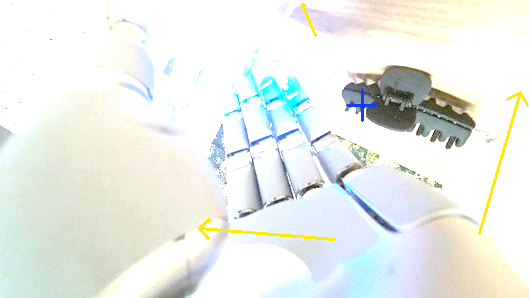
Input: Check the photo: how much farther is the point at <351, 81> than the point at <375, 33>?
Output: roughly 8.2 cm
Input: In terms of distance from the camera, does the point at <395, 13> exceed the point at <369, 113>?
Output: no
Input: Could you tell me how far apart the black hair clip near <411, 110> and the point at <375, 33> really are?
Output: roughly 6.2 cm
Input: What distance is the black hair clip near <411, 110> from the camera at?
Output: roughly 16.8 cm
